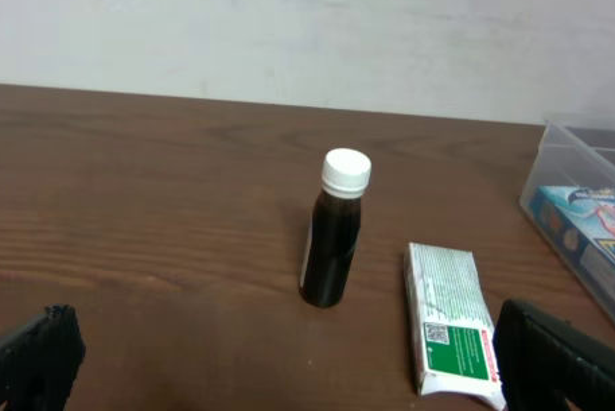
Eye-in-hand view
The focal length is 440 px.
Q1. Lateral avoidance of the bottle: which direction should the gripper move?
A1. left

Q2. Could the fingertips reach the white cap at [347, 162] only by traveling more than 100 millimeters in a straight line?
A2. yes

